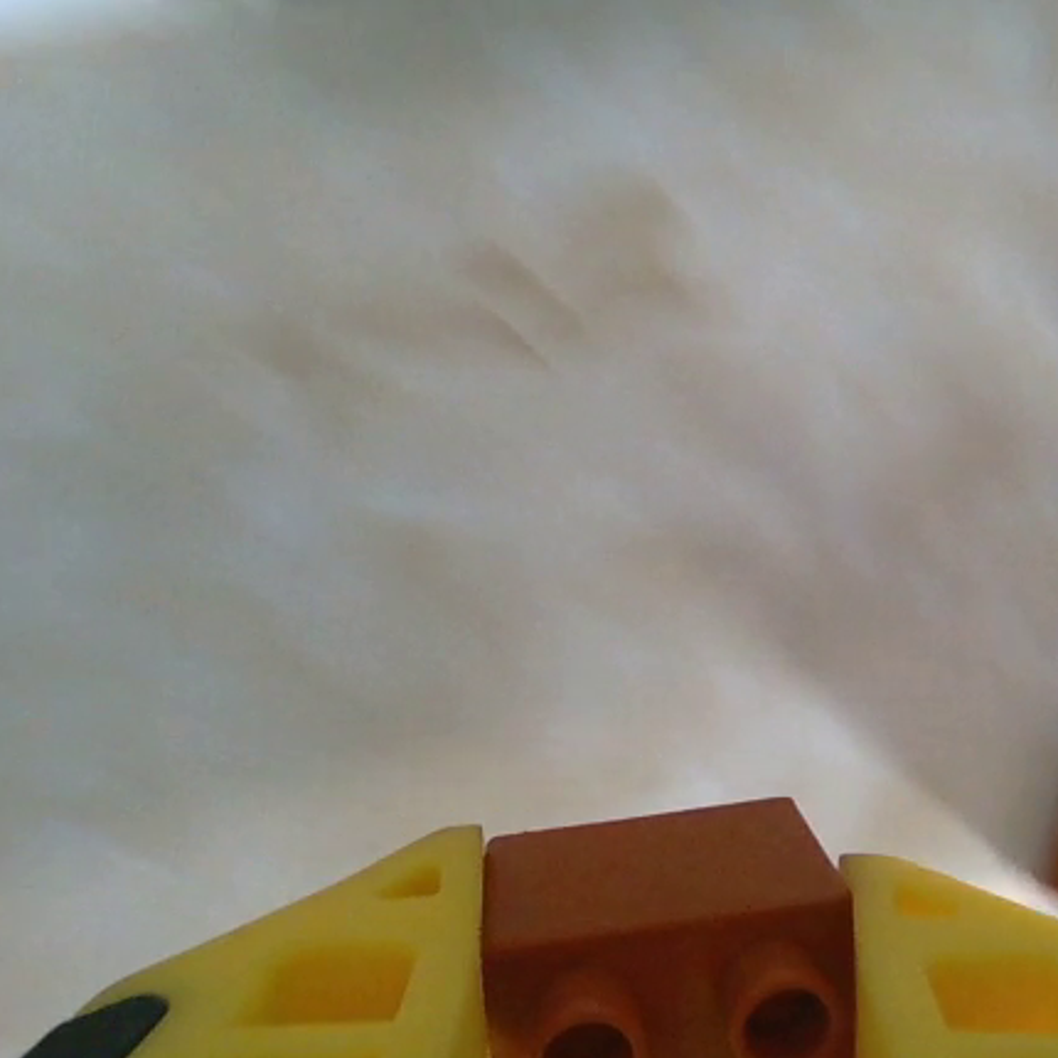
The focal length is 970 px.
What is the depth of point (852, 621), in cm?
17.6
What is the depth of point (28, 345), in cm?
15.0
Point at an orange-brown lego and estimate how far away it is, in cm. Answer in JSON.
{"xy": [665, 936], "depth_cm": 7.1}
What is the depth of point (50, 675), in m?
0.149
